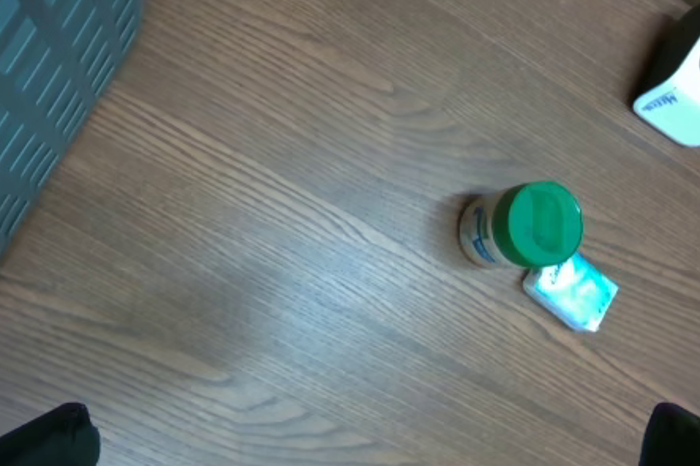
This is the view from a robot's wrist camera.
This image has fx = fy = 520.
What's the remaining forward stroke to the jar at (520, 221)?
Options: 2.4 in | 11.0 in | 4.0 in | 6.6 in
11.0 in
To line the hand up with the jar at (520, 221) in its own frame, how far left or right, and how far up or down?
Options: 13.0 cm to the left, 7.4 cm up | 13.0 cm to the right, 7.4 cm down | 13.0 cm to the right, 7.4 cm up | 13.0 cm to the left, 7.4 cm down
13.0 cm to the right, 7.4 cm down
